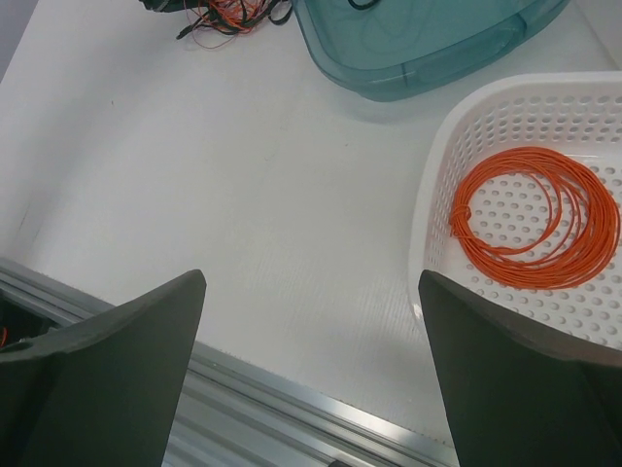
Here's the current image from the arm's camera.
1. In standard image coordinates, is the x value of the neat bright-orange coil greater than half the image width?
yes
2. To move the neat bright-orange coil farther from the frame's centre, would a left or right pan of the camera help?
left
